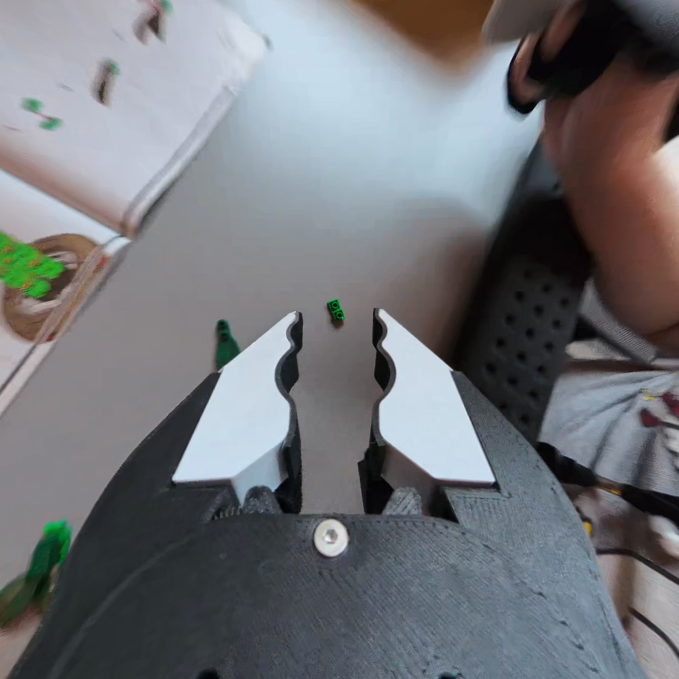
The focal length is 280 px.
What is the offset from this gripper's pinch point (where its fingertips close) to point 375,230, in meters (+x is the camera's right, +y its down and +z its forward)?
(0.029, -0.074, 0.079)

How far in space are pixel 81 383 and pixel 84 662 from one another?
188 millimetres

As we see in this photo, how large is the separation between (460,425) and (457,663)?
4.6cm

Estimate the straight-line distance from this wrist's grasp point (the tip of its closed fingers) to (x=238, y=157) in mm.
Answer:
153

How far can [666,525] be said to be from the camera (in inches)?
7.03

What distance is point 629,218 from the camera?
0.214m

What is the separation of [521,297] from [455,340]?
6.2 cm

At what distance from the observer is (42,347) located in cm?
17.2

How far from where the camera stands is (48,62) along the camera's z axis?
7.33 inches

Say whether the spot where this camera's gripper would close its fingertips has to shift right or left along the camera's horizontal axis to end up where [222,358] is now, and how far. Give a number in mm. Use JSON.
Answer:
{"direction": "left", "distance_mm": 78}

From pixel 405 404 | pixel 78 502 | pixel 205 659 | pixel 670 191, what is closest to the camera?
pixel 205 659

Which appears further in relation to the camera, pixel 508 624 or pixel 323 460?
pixel 323 460

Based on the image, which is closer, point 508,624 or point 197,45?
point 508,624

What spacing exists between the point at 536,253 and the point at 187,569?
0.292m

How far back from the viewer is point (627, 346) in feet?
1.328

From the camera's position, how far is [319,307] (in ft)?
0.706

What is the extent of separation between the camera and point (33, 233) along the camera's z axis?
172 millimetres

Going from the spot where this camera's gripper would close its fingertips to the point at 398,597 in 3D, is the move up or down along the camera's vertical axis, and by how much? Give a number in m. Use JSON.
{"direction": "down", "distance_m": 0.054}

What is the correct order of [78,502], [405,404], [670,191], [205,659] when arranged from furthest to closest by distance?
1. [670,191]
2. [78,502]
3. [405,404]
4. [205,659]

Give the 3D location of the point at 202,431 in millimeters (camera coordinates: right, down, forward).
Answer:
(-36, 24, 74)

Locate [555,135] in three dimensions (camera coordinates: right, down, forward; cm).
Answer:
(15.3, -14.4, 20.1)

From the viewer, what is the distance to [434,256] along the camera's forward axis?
0.793 feet

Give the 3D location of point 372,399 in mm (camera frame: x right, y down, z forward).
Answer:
(26, 46, 218)

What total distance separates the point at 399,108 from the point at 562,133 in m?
0.128

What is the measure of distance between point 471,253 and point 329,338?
14.9cm

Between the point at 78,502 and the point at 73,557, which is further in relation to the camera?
the point at 78,502

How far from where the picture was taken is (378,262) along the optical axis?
230mm
